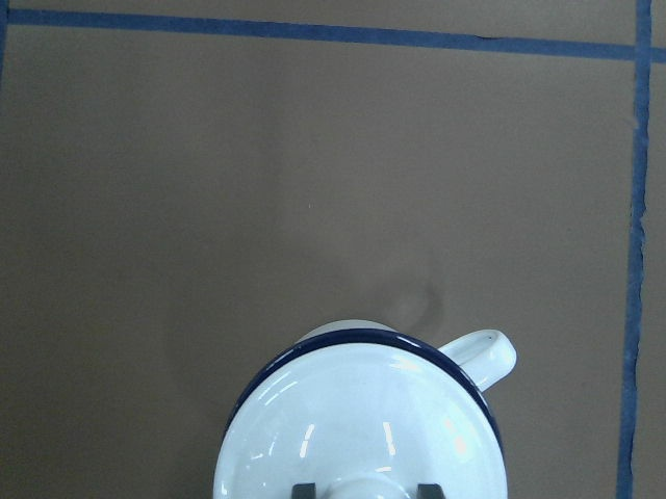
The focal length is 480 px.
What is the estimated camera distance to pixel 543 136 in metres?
0.291

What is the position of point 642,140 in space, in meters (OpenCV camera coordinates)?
(0.187, -0.067, 0.291)

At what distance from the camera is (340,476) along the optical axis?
15.5 centimetres

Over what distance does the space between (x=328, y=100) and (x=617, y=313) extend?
0.704 ft

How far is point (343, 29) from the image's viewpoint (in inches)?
11.57

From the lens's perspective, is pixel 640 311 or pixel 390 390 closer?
pixel 390 390

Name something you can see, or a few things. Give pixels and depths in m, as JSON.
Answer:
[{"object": "round white knobbed lid", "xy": [354, 416], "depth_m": 0.159}]

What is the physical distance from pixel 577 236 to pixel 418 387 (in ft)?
0.589

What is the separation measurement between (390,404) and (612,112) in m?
0.241

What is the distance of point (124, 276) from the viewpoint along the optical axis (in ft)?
0.944

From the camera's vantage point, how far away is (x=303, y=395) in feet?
0.536

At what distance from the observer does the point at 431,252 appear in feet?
0.946

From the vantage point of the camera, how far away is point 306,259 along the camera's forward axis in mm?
288

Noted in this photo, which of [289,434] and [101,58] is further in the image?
[101,58]

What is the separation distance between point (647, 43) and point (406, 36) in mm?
148

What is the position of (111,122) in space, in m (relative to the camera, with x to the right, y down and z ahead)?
(-0.134, -0.079, 0.292)

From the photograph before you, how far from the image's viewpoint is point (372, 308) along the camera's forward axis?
28.7 cm
